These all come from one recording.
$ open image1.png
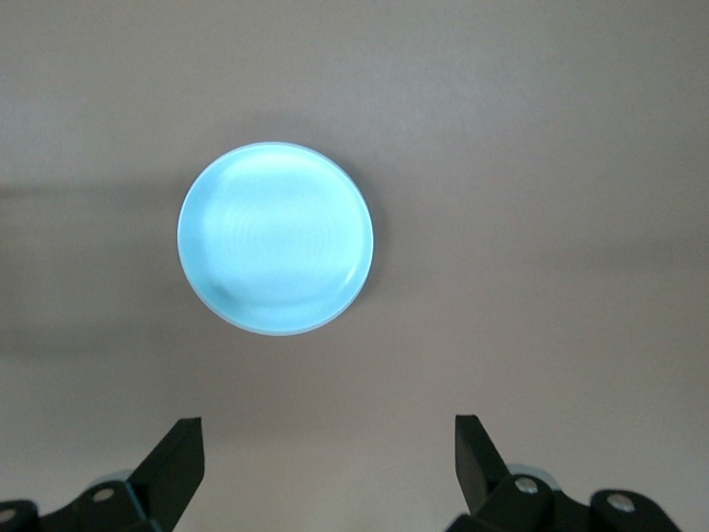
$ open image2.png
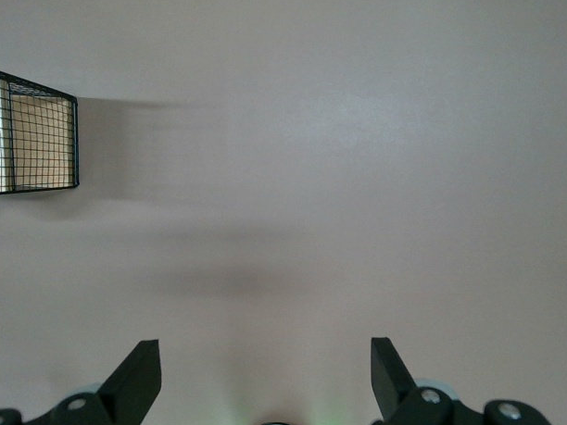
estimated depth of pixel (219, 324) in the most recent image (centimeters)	67.2
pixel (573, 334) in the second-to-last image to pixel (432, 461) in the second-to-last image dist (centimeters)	22.3
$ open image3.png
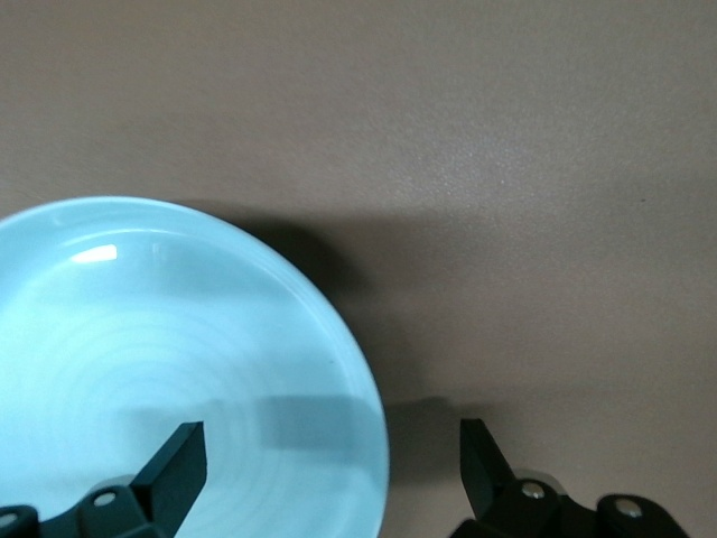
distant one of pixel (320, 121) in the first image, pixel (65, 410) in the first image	pixel (65, 410) in the first image
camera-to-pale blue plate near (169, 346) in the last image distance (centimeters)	15.9
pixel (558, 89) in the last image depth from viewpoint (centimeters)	14.7
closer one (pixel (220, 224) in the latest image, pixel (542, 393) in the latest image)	pixel (220, 224) in the latest image
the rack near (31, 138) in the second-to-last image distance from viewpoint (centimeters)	58.3
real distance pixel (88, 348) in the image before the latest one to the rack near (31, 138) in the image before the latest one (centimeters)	40.0
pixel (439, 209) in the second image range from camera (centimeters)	61.9
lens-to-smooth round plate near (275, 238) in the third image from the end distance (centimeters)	42.5
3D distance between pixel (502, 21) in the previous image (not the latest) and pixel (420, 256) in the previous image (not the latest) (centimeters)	40.8
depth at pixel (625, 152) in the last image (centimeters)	14.9
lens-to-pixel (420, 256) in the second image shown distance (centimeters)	63.2
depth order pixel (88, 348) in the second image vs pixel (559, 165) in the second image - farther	pixel (88, 348) in the second image
